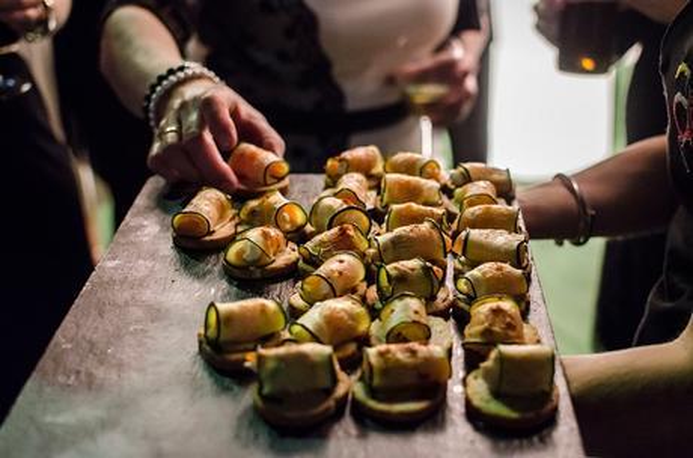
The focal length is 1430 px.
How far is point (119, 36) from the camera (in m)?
1.190
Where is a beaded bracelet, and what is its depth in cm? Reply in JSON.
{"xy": [170, 83], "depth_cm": 109.2}
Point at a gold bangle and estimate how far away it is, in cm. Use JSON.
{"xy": [580, 211], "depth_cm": 108.9}
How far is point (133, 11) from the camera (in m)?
1.214
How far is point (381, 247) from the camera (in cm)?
93.2
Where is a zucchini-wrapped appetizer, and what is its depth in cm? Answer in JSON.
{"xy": [299, 386], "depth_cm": 80.4}
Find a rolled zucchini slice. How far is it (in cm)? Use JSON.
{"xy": [404, 366], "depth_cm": 81.1}
